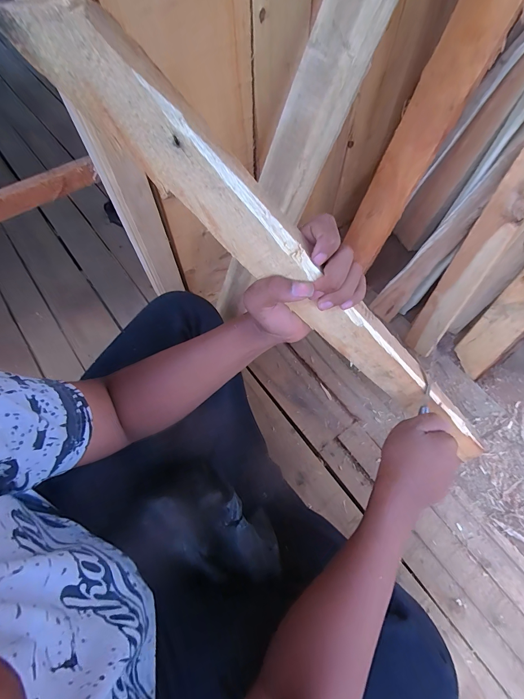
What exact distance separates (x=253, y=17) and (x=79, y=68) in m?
0.368

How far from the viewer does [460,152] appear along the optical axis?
706mm

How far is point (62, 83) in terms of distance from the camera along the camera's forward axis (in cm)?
17.9

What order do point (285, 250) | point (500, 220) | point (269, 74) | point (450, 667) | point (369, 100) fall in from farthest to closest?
point (369, 100), point (500, 220), point (269, 74), point (450, 667), point (285, 250)

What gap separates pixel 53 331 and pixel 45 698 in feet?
2.364

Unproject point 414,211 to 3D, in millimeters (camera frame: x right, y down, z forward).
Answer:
(381, -344, 818)

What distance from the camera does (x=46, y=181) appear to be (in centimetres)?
49.0

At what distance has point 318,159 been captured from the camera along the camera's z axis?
0.469 m

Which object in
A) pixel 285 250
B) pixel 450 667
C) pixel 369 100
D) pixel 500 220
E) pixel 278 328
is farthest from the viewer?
pixel 369 100

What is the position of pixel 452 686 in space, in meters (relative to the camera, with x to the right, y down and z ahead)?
(0.224, 0.396, 0.377)

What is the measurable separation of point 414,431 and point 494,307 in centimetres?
40.9

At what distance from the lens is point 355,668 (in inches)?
11.78

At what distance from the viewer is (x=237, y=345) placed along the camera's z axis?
1.186ft

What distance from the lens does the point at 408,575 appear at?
0.548 metres

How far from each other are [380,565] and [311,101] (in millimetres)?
573

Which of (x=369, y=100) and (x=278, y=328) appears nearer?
(x=278, y=328)

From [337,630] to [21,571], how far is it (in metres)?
0.290

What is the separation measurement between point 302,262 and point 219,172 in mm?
94

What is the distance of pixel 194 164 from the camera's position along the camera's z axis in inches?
8.34

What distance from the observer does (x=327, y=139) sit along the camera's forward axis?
44.8 cm

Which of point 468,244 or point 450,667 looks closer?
point 450,667

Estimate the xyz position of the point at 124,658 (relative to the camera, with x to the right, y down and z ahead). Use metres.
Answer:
(-0.102, 0.229, 0.234)

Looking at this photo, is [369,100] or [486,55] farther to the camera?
[369,100]
